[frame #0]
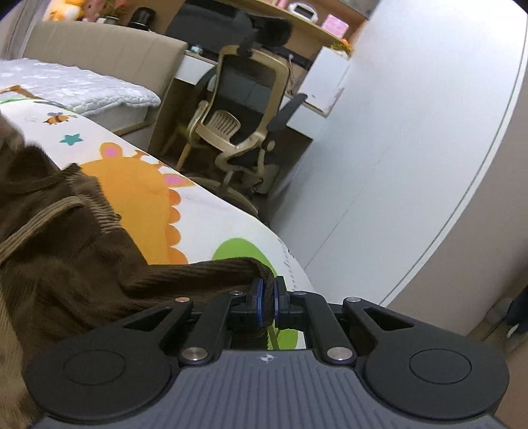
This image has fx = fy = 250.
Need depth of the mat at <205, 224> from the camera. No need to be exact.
approximately 305 mm

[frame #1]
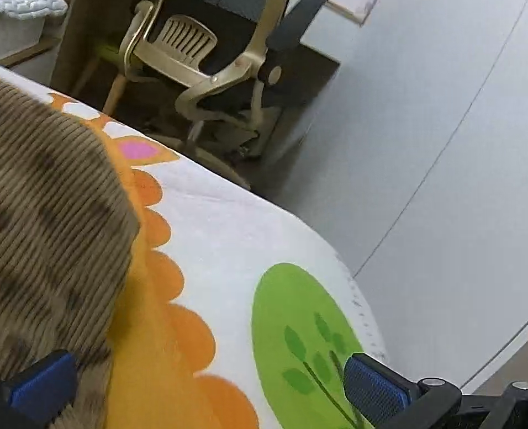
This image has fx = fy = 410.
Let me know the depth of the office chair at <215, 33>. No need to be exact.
approximately 1064 mm

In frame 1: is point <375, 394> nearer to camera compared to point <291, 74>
yes

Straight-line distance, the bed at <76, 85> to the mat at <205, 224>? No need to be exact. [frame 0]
approximately 908 mm

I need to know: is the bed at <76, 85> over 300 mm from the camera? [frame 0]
yes

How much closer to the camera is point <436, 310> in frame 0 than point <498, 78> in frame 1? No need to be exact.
127 mm

